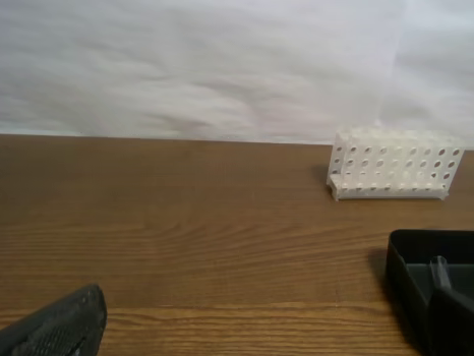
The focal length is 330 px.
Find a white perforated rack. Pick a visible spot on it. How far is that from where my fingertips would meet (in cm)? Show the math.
Where the fingertips would meet: at (264, 305), depth ≈ 9.7 cm
White perforated rack: at (389, 163), depth ≈ 46.1 cm
Forward = object depth − fingertip depth = 46.1 − 9.7 = 36.4 cm
Right of the fingertips ≈ 17.4 cm
Down from the fingertips ≈ -6.5 cm
Total distance = √(forward² + right² + down²) = √(36.4² + 17.4² + (-6.5)²) = 40.9 cm
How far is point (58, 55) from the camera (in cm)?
53.6
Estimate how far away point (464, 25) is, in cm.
55.6
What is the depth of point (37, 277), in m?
0.318
